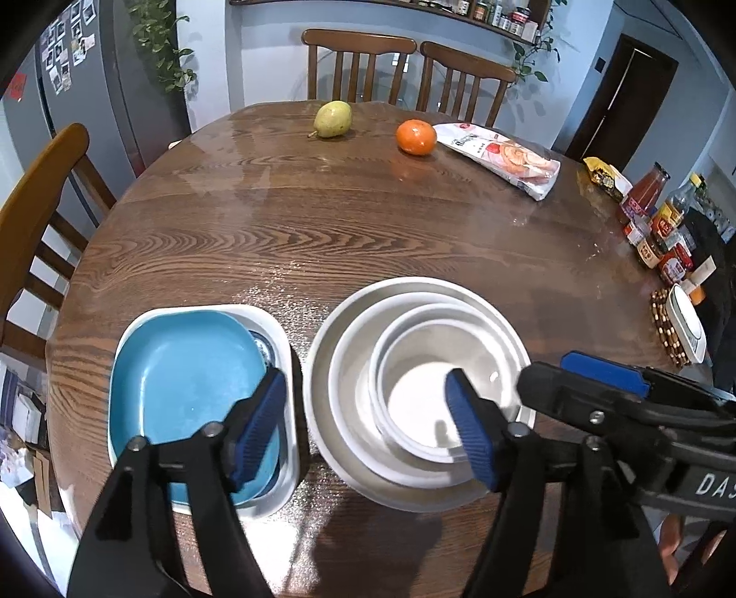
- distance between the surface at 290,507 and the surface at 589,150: 3.99 m
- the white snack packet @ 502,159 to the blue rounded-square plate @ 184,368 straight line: 0.47 m
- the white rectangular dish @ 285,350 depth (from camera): 0.18 m
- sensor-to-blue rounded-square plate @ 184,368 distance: 0.17 m
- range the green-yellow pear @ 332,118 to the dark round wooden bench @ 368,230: 0.21 m
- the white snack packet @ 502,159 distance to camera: 0.36 m
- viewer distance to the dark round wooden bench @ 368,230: 0.28 m
